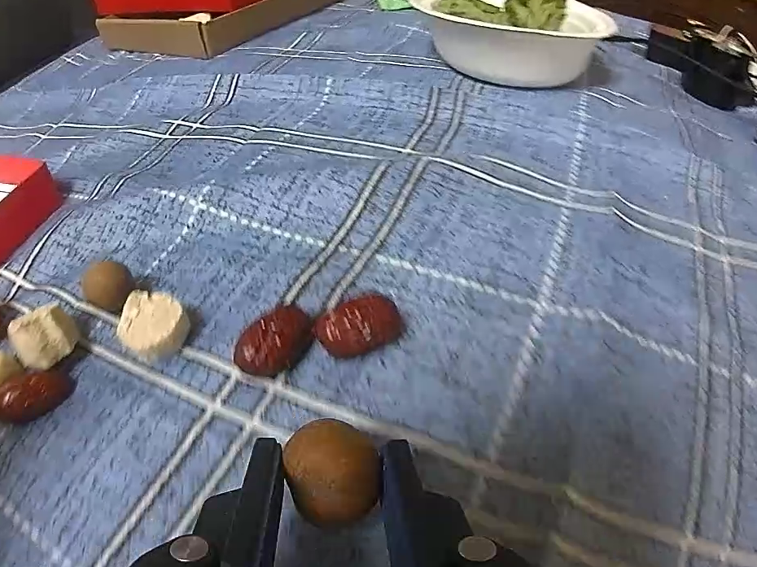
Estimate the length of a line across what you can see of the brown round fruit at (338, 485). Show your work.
Physical span ≈ 2.6 cm
Edges: (318, 420), (349, 522)
Apparent span = sqrt((349 - 318)^2 + (522 - 420)^2) = 107 px
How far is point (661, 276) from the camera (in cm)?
17.5
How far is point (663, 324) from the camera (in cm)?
16.0
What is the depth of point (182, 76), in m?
0.374
